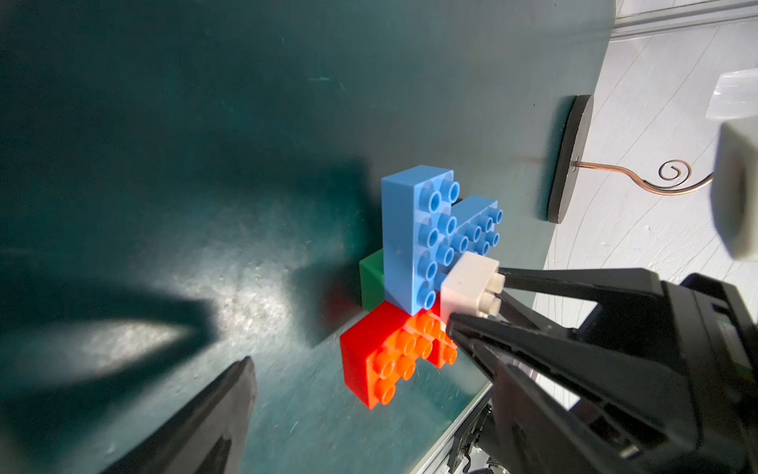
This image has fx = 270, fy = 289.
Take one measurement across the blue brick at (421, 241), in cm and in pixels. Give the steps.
Physical size ≈ 6.4 cm
Edge pixels: (420, 166), (422, 307)
Size in the image = √((422 − 420)² + (307 − 166)²) = 141 px
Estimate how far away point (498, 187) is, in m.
0.280
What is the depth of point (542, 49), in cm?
28.0
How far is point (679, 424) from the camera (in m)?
0.098
